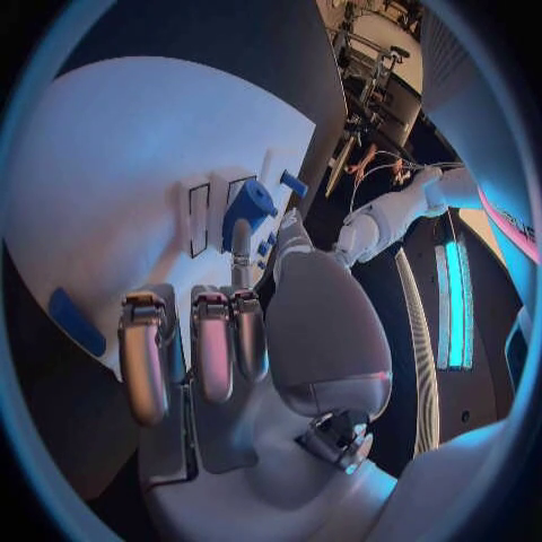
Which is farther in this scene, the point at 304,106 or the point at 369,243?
the point at 369,243

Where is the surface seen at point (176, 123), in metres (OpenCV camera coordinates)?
(-0.054, -0.071, 0.066)

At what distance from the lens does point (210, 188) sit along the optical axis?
0.349ft

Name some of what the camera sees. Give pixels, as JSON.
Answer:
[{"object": "board", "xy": [124, 147]}]

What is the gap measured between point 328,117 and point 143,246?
41.2 centimetres

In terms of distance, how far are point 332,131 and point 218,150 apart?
445mm

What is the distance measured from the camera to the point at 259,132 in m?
0.131

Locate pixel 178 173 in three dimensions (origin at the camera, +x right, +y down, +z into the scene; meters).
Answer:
(-0.061, -0.054, 0.086)

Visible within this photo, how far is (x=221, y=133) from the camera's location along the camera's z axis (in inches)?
3.85

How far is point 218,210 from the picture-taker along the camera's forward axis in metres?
0.124

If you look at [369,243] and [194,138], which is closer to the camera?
[194,138]

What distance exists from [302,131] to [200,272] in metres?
0.232

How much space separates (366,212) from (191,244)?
387mm

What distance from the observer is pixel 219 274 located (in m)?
0.215

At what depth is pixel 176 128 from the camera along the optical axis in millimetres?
67

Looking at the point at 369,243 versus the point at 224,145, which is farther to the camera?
the point at 369,243

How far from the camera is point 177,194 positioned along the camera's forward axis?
9.5cm

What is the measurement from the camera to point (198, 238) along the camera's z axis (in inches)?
4.87
